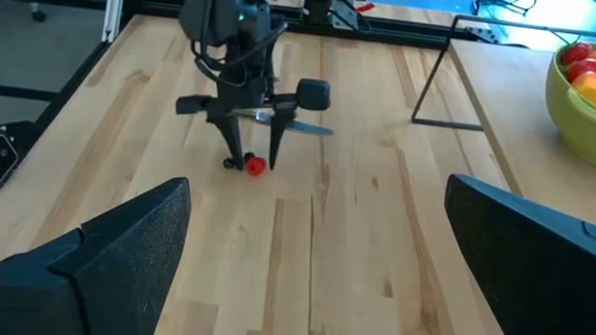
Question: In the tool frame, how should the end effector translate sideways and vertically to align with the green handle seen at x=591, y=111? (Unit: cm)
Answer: Right: 22.4 centimeters / down: 3.5 centimeters

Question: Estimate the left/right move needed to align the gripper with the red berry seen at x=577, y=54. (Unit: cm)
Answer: Right: 26.0 centimeters

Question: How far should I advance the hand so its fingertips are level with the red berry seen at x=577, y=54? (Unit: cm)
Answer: ~26.9 centimeters

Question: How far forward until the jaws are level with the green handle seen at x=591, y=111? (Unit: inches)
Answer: ~7.5 inches

